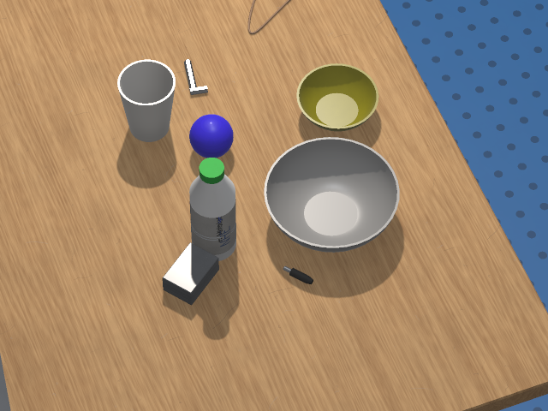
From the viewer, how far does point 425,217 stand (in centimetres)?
283.4

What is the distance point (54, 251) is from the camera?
9.191 ft

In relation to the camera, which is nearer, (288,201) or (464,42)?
(288,201)

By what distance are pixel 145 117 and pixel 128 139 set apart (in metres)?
0.068

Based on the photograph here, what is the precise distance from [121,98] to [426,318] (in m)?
0.479

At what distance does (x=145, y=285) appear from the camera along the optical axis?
277.3 cm

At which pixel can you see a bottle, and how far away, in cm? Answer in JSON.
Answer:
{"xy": [213, 210], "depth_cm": 270.1}

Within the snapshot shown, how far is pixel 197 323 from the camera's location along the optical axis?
2742mm

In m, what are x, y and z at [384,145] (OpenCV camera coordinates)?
(0.142, -0.078, 2.898)

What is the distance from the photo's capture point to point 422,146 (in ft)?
9.504

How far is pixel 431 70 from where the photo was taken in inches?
161.58

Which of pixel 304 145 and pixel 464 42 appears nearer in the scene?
pixel 304 145

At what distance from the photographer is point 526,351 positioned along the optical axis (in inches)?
107.14

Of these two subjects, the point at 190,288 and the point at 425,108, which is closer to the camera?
the point at 190,288

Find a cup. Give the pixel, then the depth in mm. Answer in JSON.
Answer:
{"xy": [147, 98], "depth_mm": 2907}

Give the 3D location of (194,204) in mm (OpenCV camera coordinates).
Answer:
(-96, -2, 2707)

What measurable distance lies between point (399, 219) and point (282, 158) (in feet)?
0.545

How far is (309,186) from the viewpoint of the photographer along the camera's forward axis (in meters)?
2.852

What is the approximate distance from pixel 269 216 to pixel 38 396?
1.253 ft
